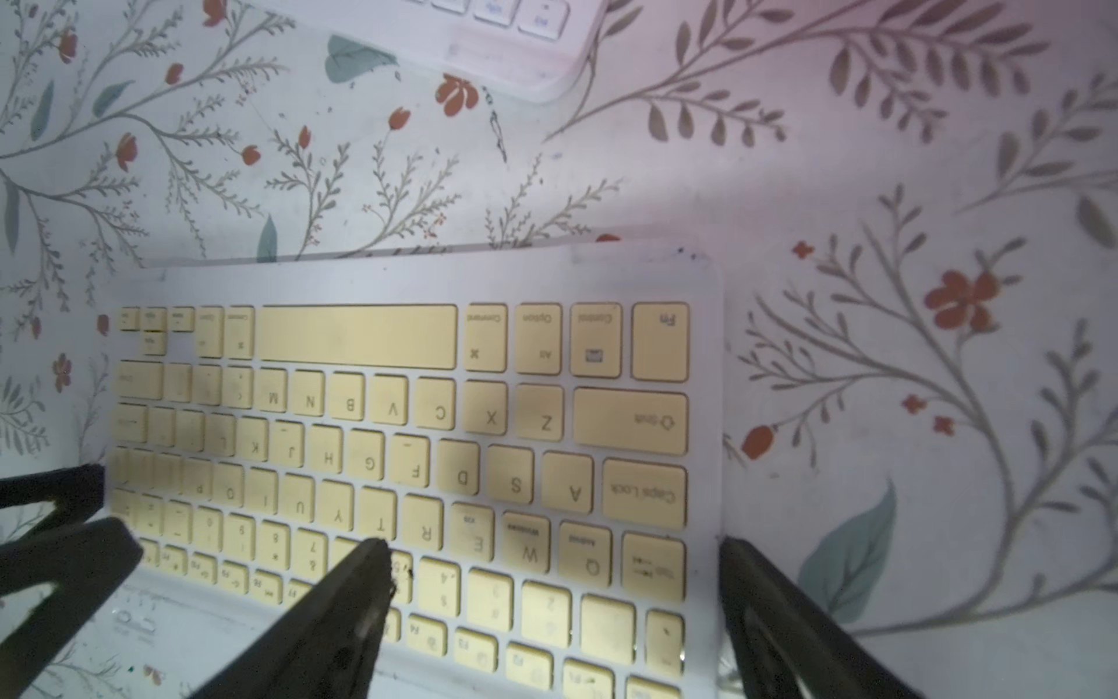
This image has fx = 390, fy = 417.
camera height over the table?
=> 108 millimeters
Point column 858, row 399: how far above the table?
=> 0 millimeters
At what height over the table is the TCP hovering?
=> 16 millimeters
